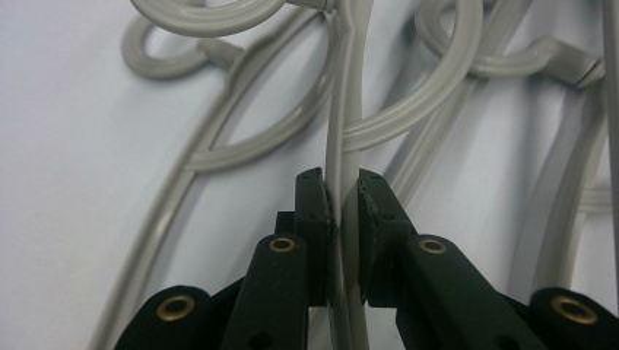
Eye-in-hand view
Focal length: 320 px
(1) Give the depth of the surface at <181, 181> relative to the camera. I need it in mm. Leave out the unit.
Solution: 148
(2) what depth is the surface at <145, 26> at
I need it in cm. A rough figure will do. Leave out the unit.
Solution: 19
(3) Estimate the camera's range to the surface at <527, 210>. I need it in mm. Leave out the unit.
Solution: 127
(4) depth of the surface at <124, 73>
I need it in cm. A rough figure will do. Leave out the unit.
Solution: 19
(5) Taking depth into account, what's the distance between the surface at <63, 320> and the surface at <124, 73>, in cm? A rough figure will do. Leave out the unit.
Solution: 13
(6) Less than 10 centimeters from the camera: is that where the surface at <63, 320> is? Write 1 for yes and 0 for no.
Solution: 0
